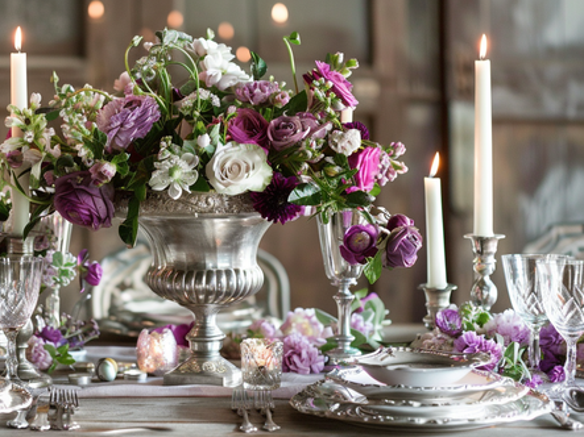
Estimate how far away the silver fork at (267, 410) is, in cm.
230.1
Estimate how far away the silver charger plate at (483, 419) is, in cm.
220.9
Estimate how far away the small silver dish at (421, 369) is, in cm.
227.1
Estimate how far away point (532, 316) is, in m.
2.389
